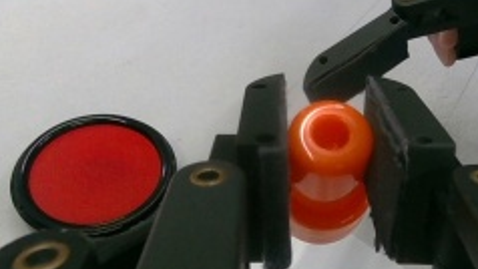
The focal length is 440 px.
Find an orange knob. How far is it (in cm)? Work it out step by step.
Position in the image: (328, 129)
Edge pixels: (331, 101), (331, 241)
Size in pixels = 241 − 101 = 140 px
Real size ≈ 3.7 cm
Depth = focal length × real size / size in pixels = 440 × 3.7 / 140 = 11.6 cm
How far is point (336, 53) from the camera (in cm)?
15.1
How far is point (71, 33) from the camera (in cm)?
26.5
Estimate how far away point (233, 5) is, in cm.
31.4
